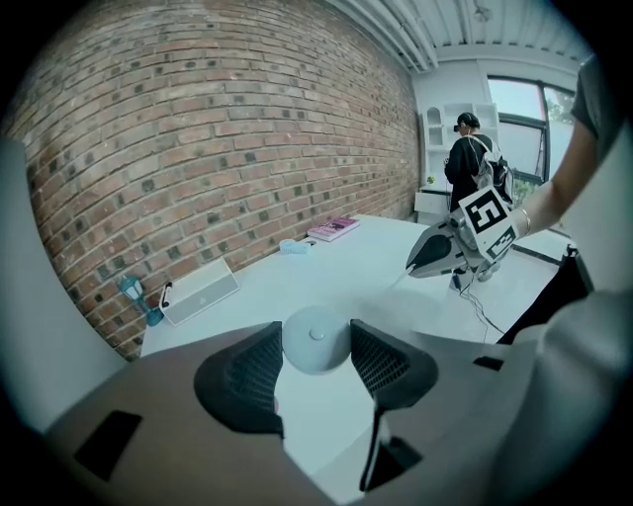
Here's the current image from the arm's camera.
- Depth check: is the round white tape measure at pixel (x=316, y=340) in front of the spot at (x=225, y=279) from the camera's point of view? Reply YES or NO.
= YES
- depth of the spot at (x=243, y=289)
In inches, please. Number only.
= 17.9
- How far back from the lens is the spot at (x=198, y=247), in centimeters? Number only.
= 44.7
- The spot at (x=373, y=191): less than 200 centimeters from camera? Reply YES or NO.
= YES
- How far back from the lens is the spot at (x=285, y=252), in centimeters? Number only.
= 61.7
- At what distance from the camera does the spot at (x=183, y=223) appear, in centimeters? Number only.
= 39.5
